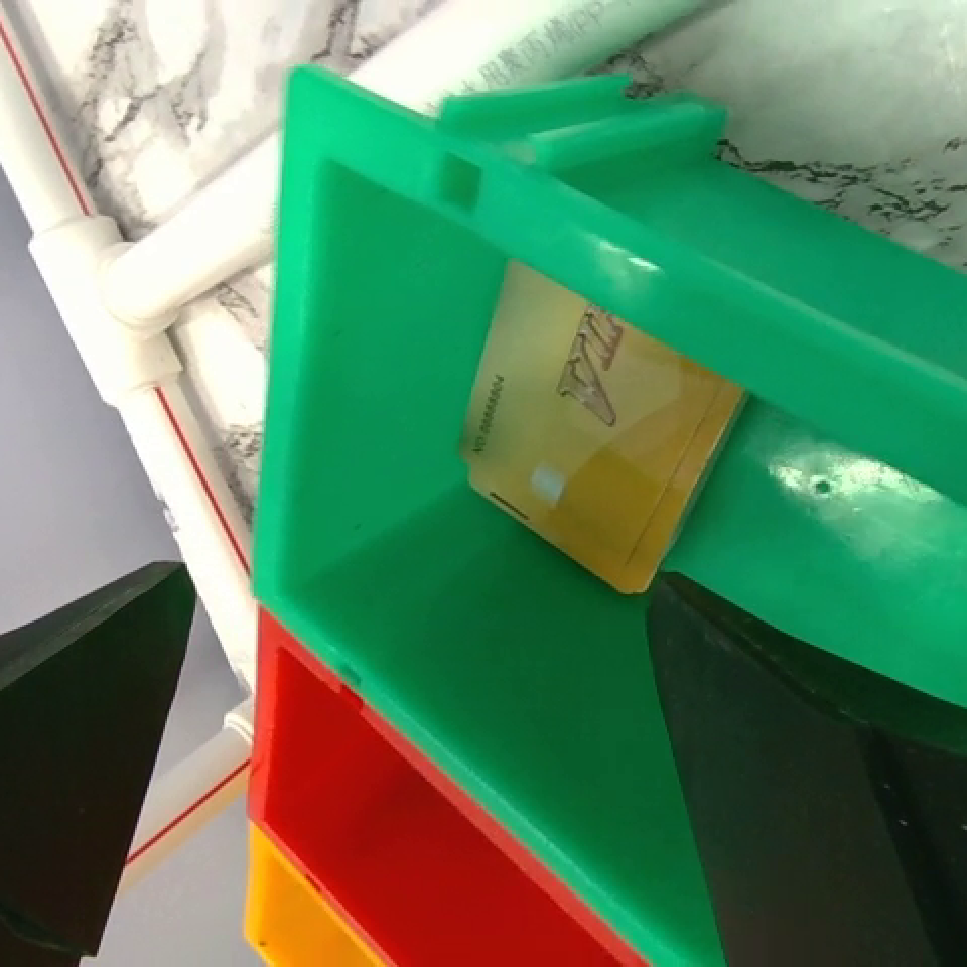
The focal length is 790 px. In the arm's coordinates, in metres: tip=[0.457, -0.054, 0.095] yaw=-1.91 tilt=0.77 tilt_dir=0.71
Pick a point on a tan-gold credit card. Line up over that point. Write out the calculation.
Tan-gold credit card: pixel (593, 432)
Going straight down, the gripper lands at: (574, 478)
Offset right in the picture ≈ 0.004 m
Offset up in the picture ≈ 0.013 m
Picture right, in the arm's axes = (cos(yaw), sin(yaw)) = (cos(-1.91), sin(-1.91)) = (-0.333, -0.943)
Picture up, in the arm's axes = (-sin(yaw), cos(yaw)) = (0.943, -0.333)
Move = offset right × picture right + offset up × picture up = 0.004 × (-0.333, -0.943) + 0.013 × (0.943, -0.333) = (0.011, -0.008) m
Target = tip + move = (0.457, -0.054) + (0.011, -0.008) = (0.468, -0.062) m
Distance to move = √(0.011² + (-0.008)²) = 0.014 m
Lined up to begin with (within 0.02 m)? 0.014 < 0.02, so yes
